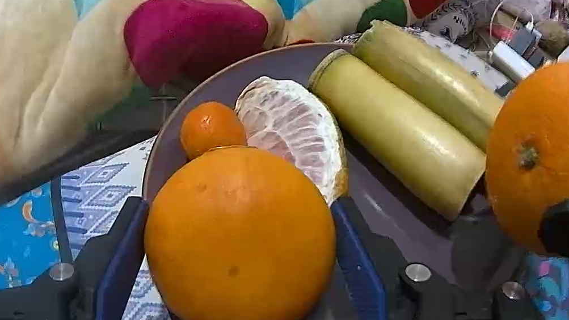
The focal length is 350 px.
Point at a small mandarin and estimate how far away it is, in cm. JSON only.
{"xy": [212, 127], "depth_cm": 16.3}
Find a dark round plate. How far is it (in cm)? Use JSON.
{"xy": [412, 231], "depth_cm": 14.5}
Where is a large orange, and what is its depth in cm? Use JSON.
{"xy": [240, 242], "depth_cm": 9.0}
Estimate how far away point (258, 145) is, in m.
0.17
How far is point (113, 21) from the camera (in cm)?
31.6
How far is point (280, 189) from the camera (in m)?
0.10
